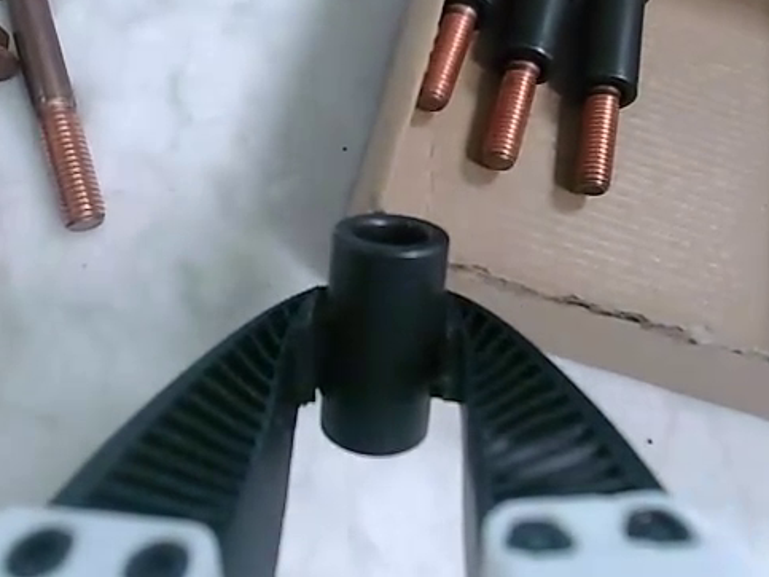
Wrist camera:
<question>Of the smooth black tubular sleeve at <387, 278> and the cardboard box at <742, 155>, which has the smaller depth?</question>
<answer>the smooth black tubular sleeve</answer>
